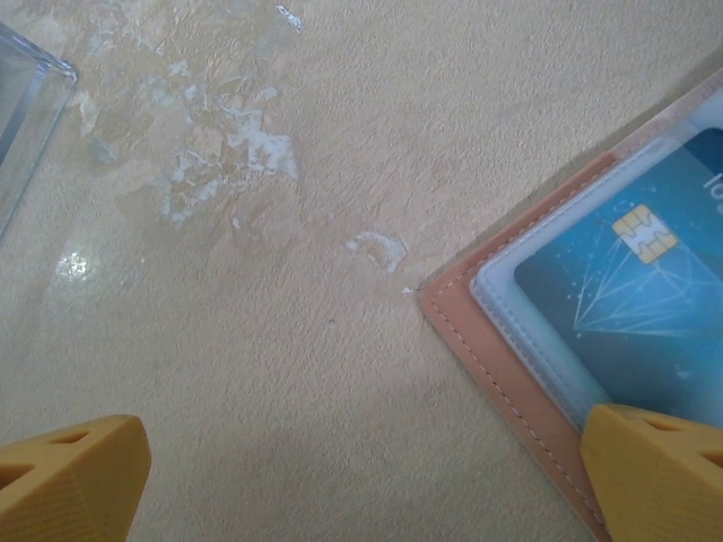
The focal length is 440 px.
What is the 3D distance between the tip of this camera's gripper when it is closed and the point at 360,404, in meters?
0.014

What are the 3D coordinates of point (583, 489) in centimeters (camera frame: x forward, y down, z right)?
(9.6, 4.9, 5.0)

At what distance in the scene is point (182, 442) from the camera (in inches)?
4.43

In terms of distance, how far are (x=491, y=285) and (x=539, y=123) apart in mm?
46

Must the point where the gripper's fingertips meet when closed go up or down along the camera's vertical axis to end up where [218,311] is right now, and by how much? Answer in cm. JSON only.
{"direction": "up", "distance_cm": 2.3}

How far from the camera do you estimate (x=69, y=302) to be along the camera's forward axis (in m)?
0.126

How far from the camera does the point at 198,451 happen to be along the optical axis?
0.112 m

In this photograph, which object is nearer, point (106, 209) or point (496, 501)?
point (496, 501)

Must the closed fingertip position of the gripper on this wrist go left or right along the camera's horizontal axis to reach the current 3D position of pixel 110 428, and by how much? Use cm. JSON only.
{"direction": "left", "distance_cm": 4.8}

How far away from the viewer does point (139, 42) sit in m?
0.140

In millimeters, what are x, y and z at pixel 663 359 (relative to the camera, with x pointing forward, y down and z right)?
(90, 19, 64)

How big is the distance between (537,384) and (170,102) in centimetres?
13.0

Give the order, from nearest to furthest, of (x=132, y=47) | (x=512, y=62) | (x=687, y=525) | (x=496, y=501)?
(x=687, y=525)
(x=496, y=501)
(x=512, y=62)
(x=132, y=47)

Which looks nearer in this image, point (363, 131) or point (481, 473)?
point (481, 473)

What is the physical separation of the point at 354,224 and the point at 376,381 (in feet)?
0.134

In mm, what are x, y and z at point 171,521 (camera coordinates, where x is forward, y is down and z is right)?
(109, 63, -47)

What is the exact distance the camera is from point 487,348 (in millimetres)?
106

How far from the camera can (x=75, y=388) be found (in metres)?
0.120

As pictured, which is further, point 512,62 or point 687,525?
point 512,62

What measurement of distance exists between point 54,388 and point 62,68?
0.102 m

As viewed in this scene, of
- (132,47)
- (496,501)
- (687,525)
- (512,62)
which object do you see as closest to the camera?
(687,525)

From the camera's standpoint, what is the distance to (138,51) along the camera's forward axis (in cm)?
14.0

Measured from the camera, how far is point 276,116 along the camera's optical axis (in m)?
0.127

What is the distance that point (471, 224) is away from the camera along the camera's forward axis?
11.2 centimetres

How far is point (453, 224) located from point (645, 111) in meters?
0.057

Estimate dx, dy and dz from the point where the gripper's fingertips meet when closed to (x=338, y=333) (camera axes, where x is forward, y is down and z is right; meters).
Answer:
(0.018, -0.018, -0.006)

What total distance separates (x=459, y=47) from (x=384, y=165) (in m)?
0.040
